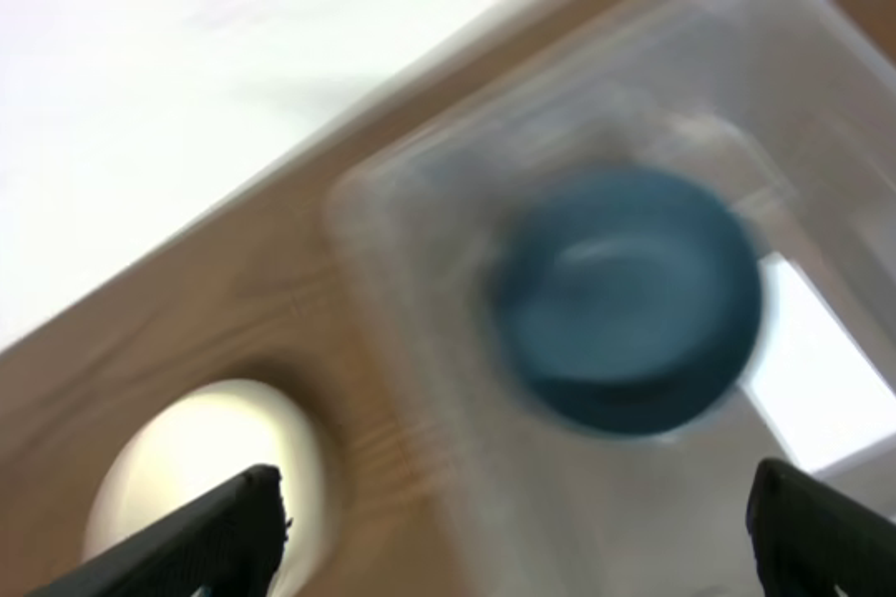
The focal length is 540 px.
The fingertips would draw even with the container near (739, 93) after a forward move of 35cm.
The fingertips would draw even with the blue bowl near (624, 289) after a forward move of 25cm.
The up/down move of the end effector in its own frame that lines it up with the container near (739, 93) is 3cm up.
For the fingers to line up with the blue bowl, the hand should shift 8cm right.
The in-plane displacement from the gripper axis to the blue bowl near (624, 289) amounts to 8cm right and 8cm down.
